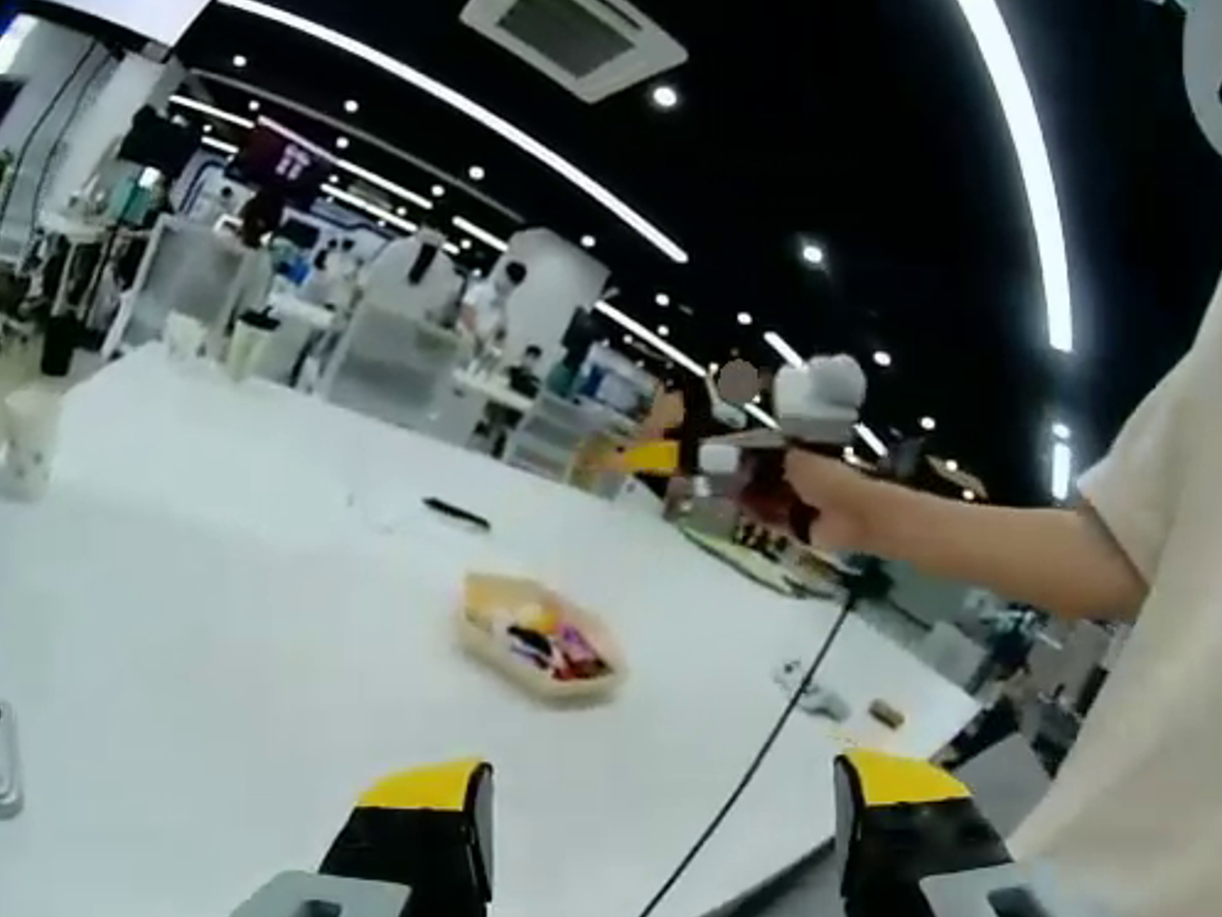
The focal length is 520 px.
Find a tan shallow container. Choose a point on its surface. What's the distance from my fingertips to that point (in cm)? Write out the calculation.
Where the fingertips would meet: pixel (643, 719), depth ≈ 12.4 cm
Tan shallow container: pixel (488, 593), depth ≈ 57.9 cm
Ahead = object depth − fingertip depth = 57.9 − 12.4 = 45.5 cm
Right of the fingertips ≈ -18.9 cm
Down from the fingertips ≈ 3.7 cm
Distance = √(ahead² + right² + down²) = √(45.5² + (-18.9)² + 3.7²) = 49.4 cm
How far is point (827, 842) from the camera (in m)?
0.453
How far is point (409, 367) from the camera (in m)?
1.671
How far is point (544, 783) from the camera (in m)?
0.365
